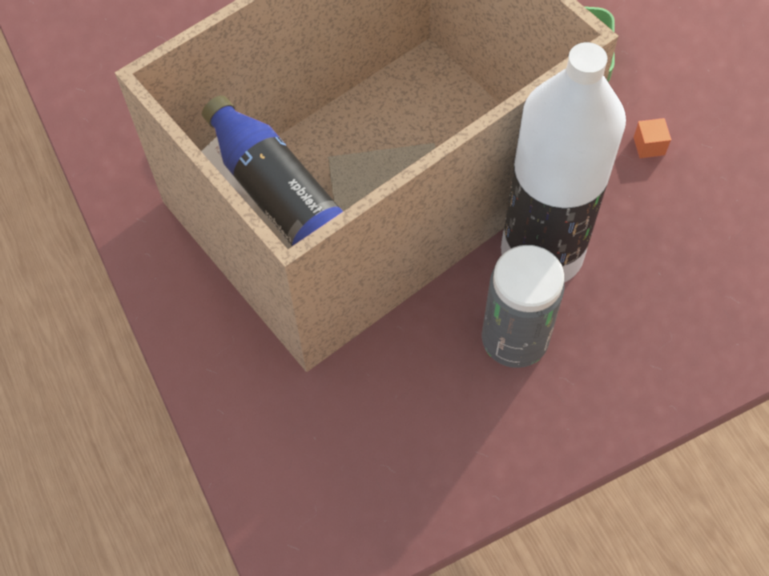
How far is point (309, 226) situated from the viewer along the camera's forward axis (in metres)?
0.960

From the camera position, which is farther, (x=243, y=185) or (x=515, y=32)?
(x=515, y=32)

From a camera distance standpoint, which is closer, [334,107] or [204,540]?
[334,107]

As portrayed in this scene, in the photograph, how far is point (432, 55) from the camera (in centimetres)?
124.8

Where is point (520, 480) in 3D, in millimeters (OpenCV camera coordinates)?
(129, 183, 1013)

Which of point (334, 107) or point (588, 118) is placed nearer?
point (588, 118)

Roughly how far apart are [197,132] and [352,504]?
408 millimetres

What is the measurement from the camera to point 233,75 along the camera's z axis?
1.067 m

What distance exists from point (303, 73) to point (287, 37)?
0.068 m

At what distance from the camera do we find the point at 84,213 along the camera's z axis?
115.8 centimetres

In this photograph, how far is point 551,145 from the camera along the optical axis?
902 mm

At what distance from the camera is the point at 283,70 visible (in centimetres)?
111.7

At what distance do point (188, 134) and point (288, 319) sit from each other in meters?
0.239

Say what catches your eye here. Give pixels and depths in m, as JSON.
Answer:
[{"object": "cube", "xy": [652, 138], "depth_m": 1.157}, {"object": "bottle", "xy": [565, 160], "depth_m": 0.906}]

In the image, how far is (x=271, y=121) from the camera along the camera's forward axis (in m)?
1.169

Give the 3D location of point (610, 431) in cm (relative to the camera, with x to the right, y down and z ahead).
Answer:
(21.9, 13.9, 103.4)

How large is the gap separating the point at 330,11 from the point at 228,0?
0.249 meters

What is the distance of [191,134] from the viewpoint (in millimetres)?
1092
